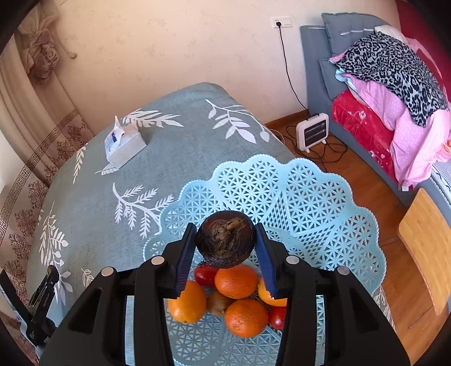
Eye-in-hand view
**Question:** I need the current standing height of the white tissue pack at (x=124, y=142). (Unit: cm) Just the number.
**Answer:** 6.0

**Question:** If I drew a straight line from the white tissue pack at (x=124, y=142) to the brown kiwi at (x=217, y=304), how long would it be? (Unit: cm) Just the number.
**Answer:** 35.3

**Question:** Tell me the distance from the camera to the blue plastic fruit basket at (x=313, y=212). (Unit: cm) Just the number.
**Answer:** 15.4

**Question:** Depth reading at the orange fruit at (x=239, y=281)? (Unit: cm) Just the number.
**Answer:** 12.8

